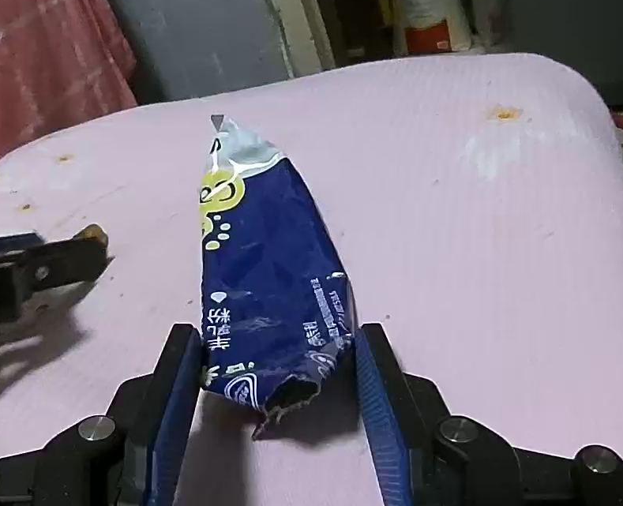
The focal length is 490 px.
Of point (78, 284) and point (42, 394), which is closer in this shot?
point (42, 394)

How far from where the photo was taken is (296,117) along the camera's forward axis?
0.246 m

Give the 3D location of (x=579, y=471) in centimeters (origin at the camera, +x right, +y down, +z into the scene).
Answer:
(4.6, 3.8, 6.8)

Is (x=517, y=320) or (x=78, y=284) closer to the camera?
(x=517, y=320)

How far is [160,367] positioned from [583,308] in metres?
0.107

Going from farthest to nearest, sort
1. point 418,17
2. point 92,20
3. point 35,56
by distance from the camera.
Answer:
point 418,17
point 92,20
point 35,56

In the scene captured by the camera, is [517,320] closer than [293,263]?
Yes

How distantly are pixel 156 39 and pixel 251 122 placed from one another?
495 mm

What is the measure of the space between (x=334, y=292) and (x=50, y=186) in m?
0.227

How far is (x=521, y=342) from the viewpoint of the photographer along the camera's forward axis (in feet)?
0.381

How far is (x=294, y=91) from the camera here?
274 mm

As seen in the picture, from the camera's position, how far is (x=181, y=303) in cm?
16.4

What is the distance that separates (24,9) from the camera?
41.7cm

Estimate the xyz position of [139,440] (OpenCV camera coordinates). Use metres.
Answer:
(-0.029, 0.033, 0.075)

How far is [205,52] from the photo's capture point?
650 millimetres

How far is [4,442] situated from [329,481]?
10.4cm

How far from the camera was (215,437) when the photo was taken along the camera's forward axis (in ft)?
0.390

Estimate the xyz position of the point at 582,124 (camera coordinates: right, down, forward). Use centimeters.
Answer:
(11.6, -5.2, 17.8)

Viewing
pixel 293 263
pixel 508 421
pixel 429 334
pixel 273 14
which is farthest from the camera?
pixel 273 14

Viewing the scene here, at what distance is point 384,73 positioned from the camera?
260 millimetres

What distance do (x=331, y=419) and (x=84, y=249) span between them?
0.129m

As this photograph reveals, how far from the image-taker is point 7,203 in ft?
0.899

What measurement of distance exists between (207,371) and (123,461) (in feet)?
0.142
